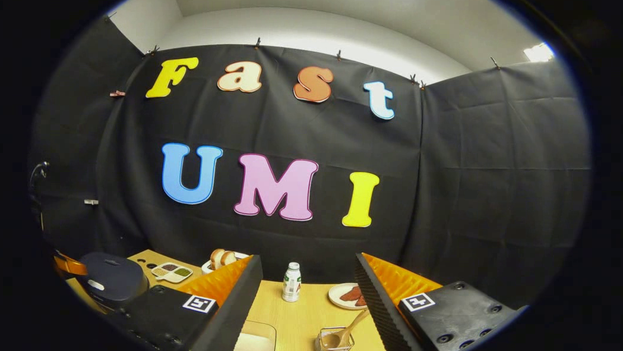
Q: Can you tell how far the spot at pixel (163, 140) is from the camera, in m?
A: Approximately 0.707m
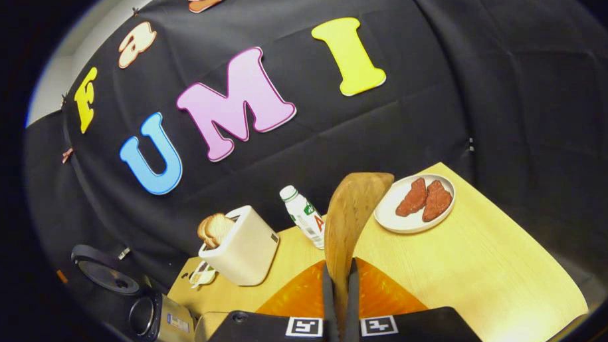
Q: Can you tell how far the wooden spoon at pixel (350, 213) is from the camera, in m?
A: Approximately 0.105m
